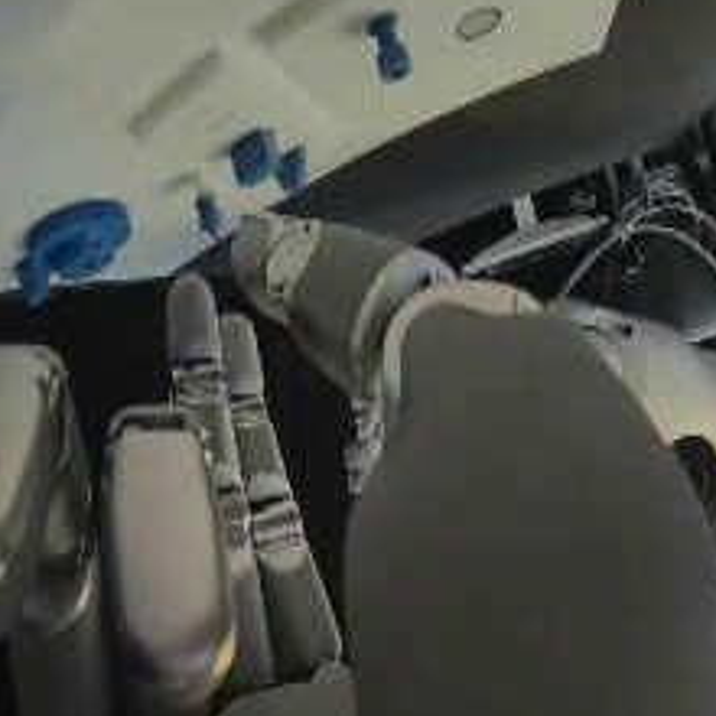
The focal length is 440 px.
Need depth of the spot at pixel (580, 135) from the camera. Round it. From where the picture was taken, the spot at pixel (580, 135) is about 0.45 m away.
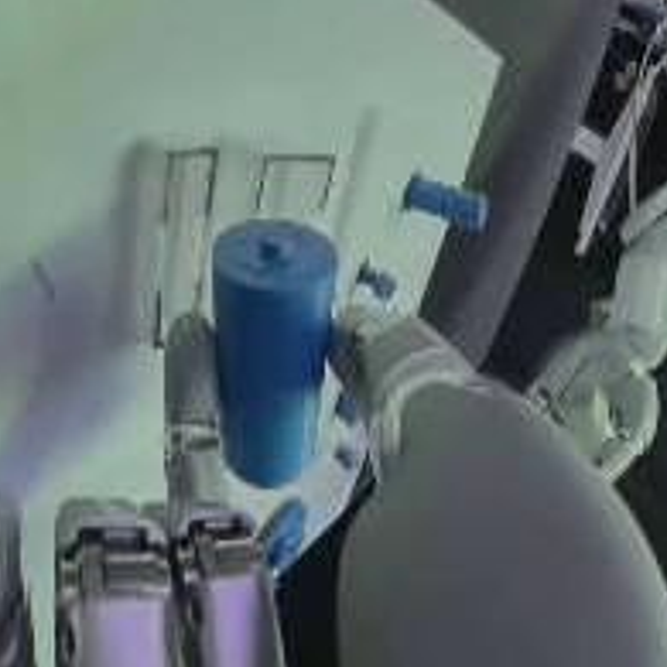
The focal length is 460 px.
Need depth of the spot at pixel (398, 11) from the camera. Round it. From where the picture was taken, the spot at pixel (398, 11) is about 0.21 m away.
